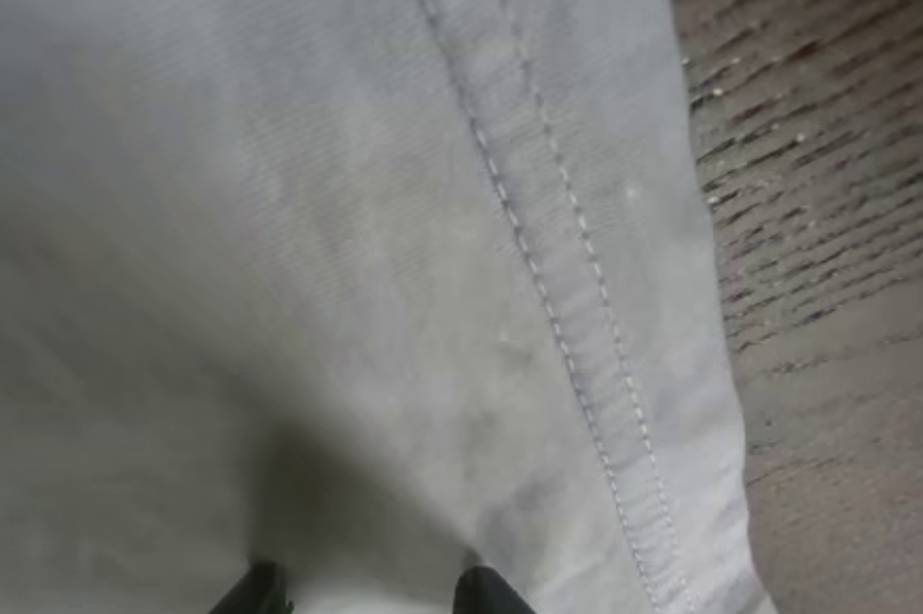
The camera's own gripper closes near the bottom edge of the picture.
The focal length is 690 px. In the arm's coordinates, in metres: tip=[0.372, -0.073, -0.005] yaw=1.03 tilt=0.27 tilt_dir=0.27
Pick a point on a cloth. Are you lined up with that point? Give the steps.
Cloth: pixel (208, 253)
Where the gripper would land: (361, 573)
Error right in the image ≈ -0.015 m
Error up in the image ≈ 0.053 m
Image right, in the arm's axes = (cos(yaw), sin(yaw)) = (cos(1.03), sin(1.03)) = (0.515, 0.857)
Image up, in the arm's axes = (-sin(yaw), cos(yaw)) = (-0.857, 0.515)
Move = error right · image right + error up · image up = -0.015 · (0.515, 0.857) + 0.053 · (-0.857, 0.515) = (-0.053, 0.014) m
New position = tip + move = (0.372, -0.073) + (-0.053, 0.014) = (0.319, -0.059) m
Length of the move = √((-0.053)² + 0.014²) = 0.055 m
Lined up (within 0.02 m)? 0.055 ≥ 0.02, so no
